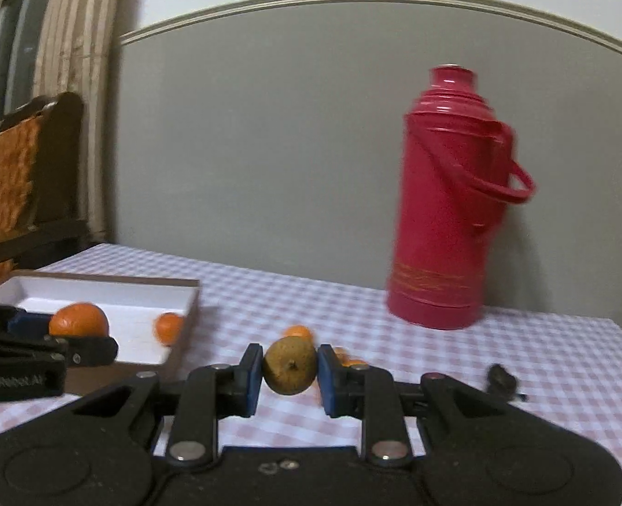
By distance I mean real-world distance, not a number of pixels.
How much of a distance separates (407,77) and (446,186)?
0.833ft

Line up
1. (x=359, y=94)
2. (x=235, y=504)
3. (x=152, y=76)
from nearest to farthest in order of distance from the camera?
(x=235, y=504) → (x=359, y=94) → (x=152, y=76)

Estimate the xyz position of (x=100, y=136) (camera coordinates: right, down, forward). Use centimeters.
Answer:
(-52.4, -30.1, 71.5)

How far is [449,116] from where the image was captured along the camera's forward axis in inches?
15.42

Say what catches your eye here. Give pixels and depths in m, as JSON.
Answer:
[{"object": "cloth", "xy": [529, 373], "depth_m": 0.334}, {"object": "small brownish fruit", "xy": [290, 371], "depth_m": 0.125}]

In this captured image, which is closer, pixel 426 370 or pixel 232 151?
pixel 426 370

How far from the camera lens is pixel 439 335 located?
430 mm

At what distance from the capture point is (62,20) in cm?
62.0

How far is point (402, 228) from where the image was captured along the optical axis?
479 mm

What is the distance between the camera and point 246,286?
566 mm

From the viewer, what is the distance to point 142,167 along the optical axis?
73.5cm

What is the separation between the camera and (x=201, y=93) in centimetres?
65.2

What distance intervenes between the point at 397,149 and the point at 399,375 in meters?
0.384

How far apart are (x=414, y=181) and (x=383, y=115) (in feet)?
0.604

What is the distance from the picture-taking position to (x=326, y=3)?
1.764 ft

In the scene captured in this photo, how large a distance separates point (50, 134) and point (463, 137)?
33.49 inches

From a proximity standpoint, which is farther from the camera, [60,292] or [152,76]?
[152,76]

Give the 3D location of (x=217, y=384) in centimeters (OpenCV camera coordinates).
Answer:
(-2.6, 3.7, 9.0)
